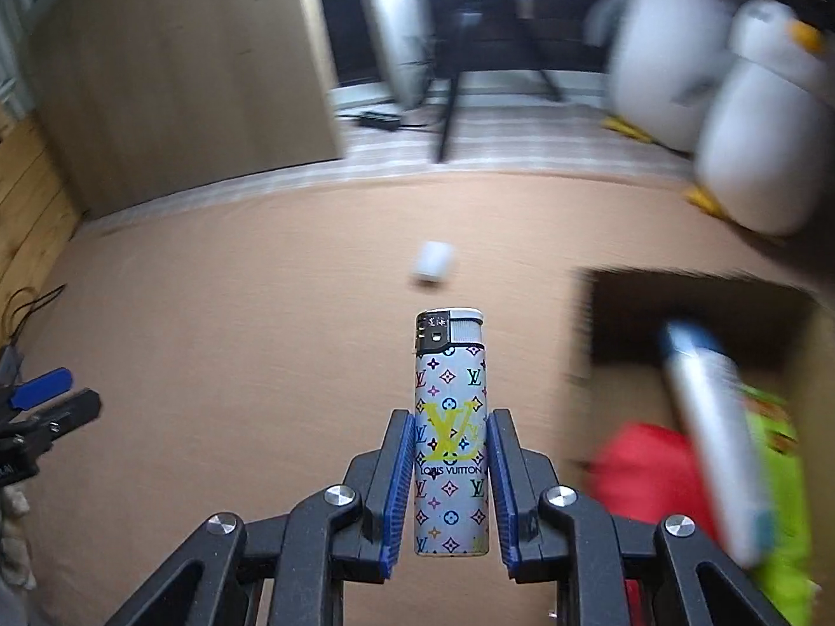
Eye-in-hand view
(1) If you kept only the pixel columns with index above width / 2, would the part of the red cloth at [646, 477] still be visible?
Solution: yes
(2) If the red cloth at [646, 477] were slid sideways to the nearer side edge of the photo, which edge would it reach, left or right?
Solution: right
